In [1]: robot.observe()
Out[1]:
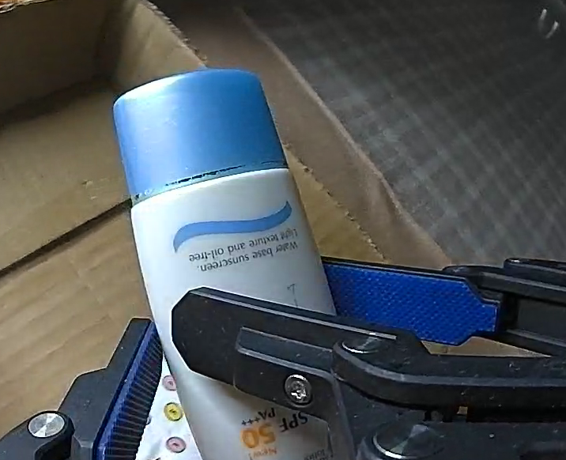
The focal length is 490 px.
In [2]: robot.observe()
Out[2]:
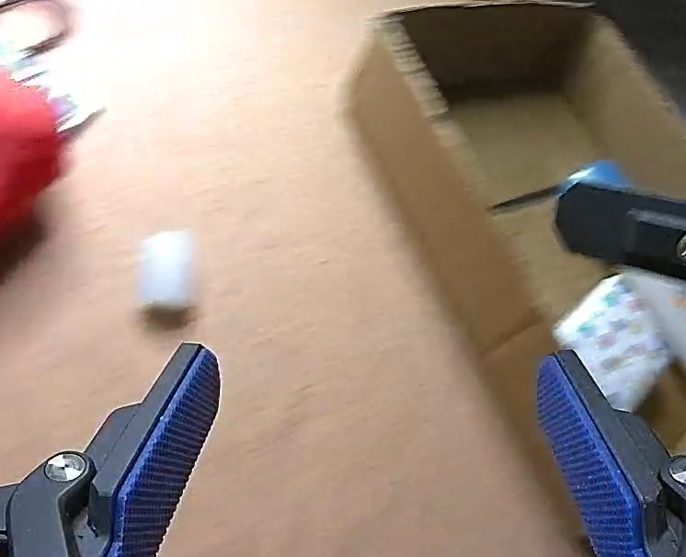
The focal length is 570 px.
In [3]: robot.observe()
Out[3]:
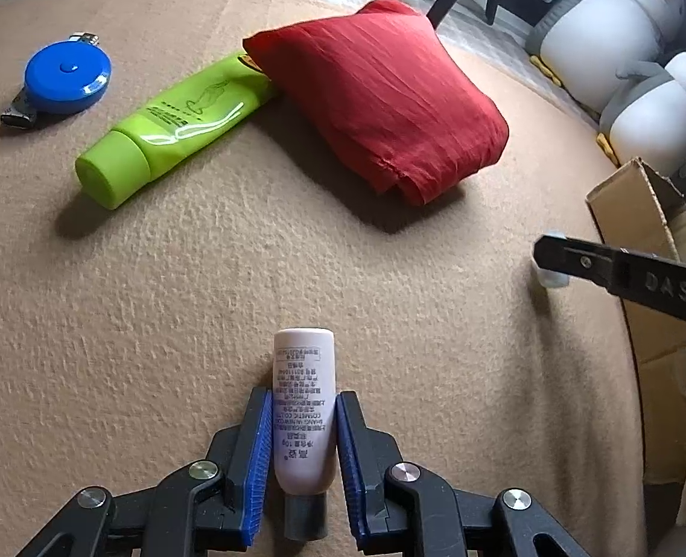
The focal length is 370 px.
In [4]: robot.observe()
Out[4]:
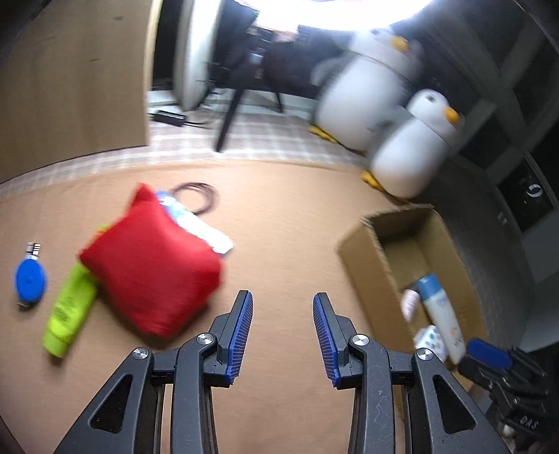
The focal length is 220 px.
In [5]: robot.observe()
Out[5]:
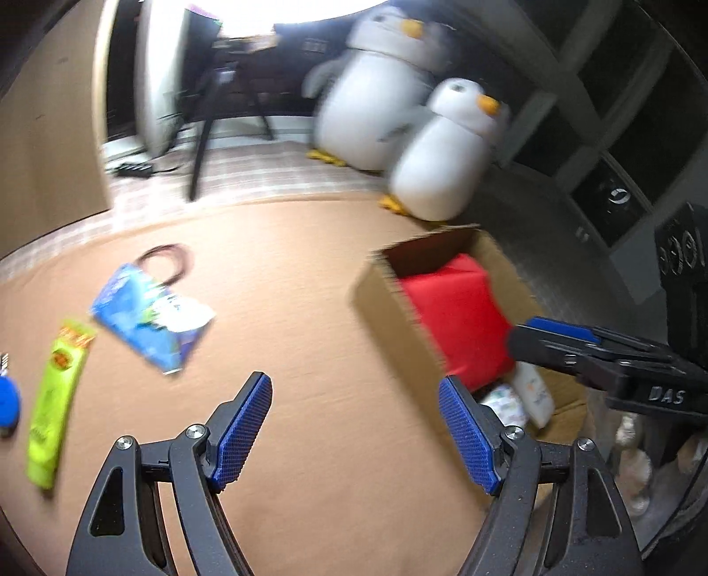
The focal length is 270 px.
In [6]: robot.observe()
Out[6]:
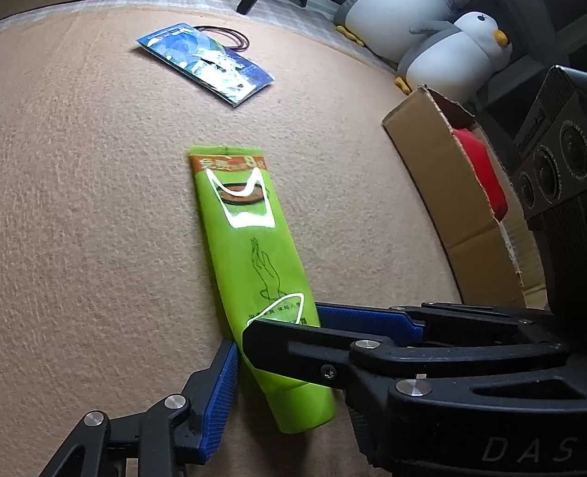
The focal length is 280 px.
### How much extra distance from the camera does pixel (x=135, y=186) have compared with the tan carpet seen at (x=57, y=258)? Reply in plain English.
Roughly 1.3 inches farther from the camera.

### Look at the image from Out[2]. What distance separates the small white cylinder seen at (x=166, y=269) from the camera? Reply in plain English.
The depth is 8.5 inches.

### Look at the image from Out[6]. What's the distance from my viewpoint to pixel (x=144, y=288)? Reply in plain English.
Maybe 4.4 inches.

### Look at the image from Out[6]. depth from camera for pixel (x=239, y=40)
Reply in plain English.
Looks like 8.8 inches.

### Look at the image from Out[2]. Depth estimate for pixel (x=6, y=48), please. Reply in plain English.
That's 9.4 inches.

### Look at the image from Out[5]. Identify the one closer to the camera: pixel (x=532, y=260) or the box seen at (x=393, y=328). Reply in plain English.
It looks like the box seen at (x=393, y=328) is nearer.

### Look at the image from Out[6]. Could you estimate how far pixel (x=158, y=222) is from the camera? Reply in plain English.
Pixel (x=158, y=222) sits about 5.0 inches away.

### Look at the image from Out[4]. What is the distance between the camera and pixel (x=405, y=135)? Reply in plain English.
About 10.8 inches from the camera.

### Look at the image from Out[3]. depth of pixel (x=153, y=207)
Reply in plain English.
About 5.4 inches.

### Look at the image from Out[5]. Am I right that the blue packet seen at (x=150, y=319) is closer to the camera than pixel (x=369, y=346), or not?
Yep

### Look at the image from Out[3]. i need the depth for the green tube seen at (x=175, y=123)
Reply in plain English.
The depth is 5.3 inches.

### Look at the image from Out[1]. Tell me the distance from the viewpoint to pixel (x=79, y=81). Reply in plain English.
It's 9.7 inches away.

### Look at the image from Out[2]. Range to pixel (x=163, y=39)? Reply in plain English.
That's 10.8 inches.

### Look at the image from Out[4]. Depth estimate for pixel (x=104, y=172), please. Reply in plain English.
Depth: 9.1 inches.

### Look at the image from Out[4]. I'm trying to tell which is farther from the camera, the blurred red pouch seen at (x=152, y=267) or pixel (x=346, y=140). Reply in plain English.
Looks like pixel (x=346, y=140).

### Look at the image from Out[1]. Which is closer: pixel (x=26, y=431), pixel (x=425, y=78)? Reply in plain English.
Pretty sure it's pixel (x=26, y=431).

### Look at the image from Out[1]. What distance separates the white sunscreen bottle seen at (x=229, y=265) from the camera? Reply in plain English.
Maybe 4.3 inches.

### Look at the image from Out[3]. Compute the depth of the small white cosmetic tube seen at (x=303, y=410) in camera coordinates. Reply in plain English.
Roughly 4.2 inches.

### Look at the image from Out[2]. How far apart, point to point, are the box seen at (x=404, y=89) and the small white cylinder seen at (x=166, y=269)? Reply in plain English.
Somewhere around 4.8 inches.

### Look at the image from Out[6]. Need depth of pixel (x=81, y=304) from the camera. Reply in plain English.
Pixel (x=81, y=304) sits about 3.7 inches away.

